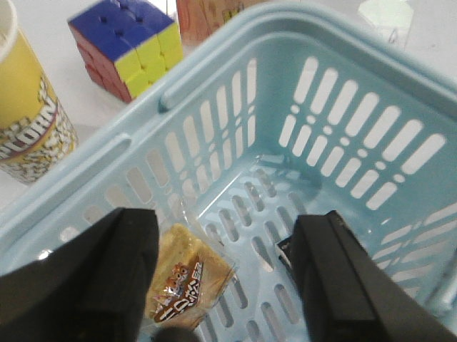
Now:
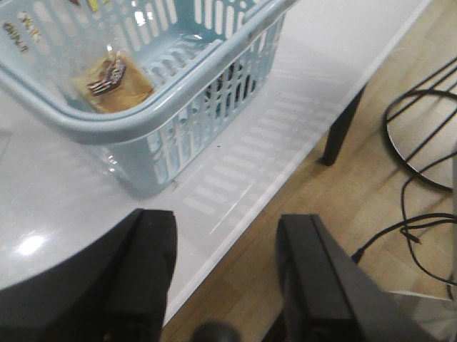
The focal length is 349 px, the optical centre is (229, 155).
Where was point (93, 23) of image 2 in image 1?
[158, 192]
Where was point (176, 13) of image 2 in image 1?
[255, 133]
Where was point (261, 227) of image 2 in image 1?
hidden
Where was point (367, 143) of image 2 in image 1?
hidden
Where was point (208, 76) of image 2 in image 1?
out of view
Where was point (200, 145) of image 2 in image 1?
out of view
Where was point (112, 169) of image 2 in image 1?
out of view
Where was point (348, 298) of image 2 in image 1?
on the gripper
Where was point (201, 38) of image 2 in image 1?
[282, 161]
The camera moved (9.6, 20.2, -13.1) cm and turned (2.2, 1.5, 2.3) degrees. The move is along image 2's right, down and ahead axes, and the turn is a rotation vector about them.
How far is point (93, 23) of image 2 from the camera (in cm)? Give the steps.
In image 1: (158, 192)
Lens distortion: small
Without the rotation = (158, 192) rotated by (-2.2, -1.5, -2.3) degrees = (150, 209)
Shift in y = 209 - 23 = 186 px
Pixels from centre = 209 - 155 = 54 px
Depth = (focal length · move down - pixels from centre · move ahead) / shift = (349 · 20.2 - 54 · (-13.1)) / 186 = (7049.8 - (-707.4)) / 186 = 7757.2 / 186 = 41.7 cm
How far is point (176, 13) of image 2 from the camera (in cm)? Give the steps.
In image 1: (255, 133)
Lens distortion: small
Without the rotation = (255, 133) rotated by (-2.2, -1.5, -2.3) degrees = (245, 146)
Shift in y = 146 - 13 = 133 px
Pixels from centre = 146 - 155 = -9 px
Depth = (focal length · move down - pixels from centre · move ahead) / shift = (349 · 20.2 - (-9) · (-13.1)) / 133 = (7049.8 - 117.9) / 133 = 6931.9 / 133 = 52.1 cm
